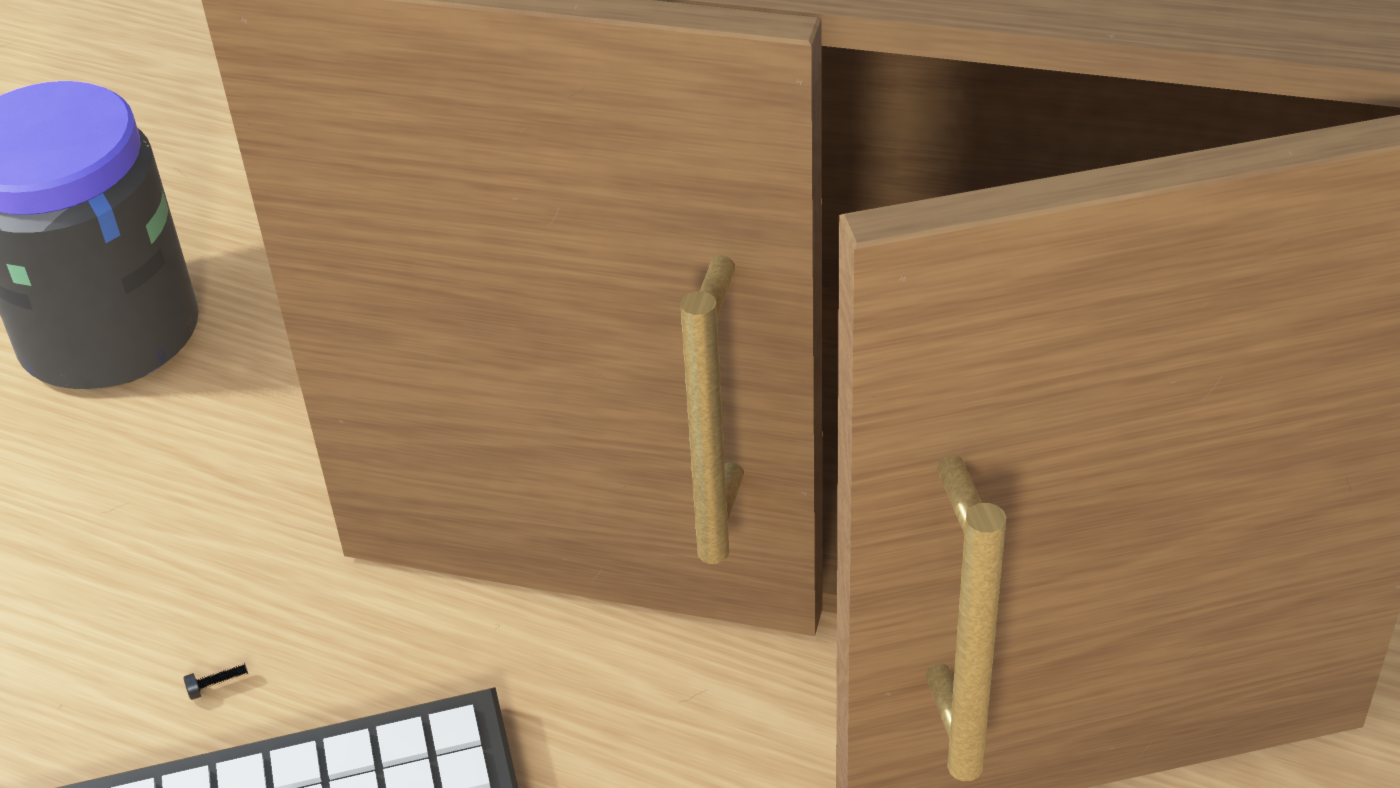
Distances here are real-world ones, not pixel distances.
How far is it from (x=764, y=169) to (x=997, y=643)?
6.54 inches

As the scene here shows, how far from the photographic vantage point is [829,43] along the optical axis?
57.8cm

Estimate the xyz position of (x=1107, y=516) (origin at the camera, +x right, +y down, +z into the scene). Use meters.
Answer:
(0.122, 0.037, 0.593)

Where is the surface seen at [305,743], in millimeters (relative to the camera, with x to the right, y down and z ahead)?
(-140, 124, 704)

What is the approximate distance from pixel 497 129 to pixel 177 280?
299 millimetres

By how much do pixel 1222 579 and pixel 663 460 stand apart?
19.6cm

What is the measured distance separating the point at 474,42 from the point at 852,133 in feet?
0.848

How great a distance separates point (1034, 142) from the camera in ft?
2.610

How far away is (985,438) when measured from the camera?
0.557 metres

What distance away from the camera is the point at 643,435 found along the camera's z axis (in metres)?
0.693

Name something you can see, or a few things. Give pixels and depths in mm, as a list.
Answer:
- jar [86, 240]: 807 mm

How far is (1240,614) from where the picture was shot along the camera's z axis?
0.642m

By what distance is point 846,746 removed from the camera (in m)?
0.647

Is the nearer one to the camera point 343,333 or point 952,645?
point 952,645

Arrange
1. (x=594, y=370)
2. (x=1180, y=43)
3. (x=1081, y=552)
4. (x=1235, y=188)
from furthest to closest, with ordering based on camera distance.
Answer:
(x=594, y=370) > (x=1081, y=552) > (x=1180, y=43) > (x=1235, y=188)

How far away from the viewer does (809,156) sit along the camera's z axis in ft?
1.935

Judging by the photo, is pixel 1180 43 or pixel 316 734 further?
pixel 316 734

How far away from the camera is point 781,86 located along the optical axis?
0.575 metres
